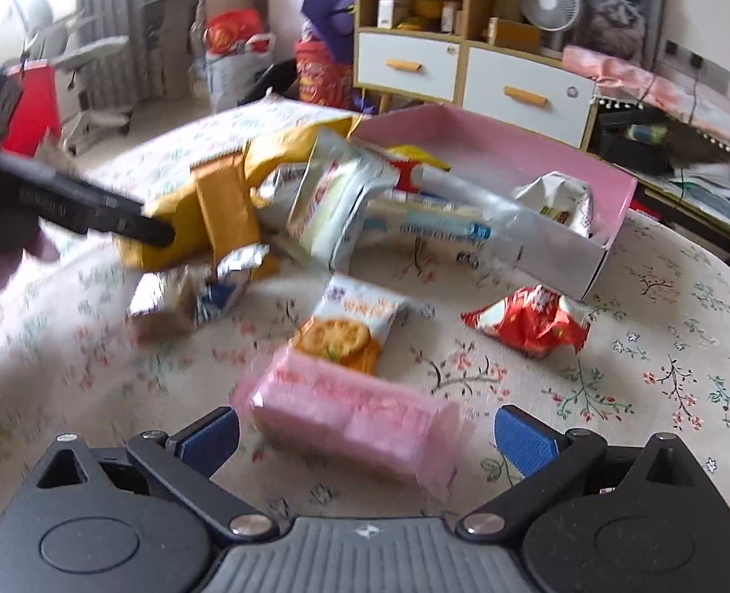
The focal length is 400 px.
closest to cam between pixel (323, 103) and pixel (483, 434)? pixel (483, 434)
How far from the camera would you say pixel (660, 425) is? 6.6 inches
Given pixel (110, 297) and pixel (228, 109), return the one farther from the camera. pixel (228, 109)
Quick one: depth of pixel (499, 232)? 9.1 inches
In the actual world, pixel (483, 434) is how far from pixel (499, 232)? 4.9 inches
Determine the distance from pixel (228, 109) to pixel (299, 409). 72.2 inches
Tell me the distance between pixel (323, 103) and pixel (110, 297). 54.3 inches
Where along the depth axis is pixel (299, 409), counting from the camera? 5.6 inches
